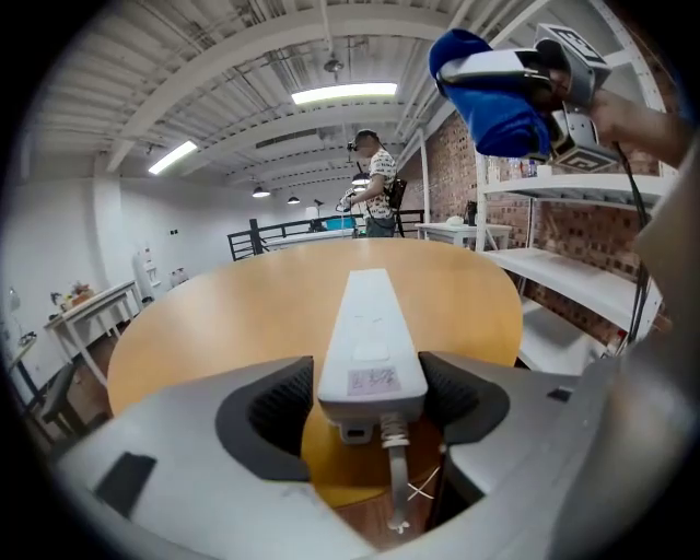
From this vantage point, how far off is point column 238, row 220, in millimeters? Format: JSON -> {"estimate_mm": 3902}
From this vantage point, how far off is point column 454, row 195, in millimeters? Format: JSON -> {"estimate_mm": 2116}
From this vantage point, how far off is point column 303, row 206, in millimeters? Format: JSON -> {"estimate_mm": 4787}
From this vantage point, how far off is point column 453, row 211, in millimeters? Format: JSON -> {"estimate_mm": 2222}
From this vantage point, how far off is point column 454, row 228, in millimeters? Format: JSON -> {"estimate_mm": 1107}
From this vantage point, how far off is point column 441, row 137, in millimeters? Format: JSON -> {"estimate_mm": 2016}
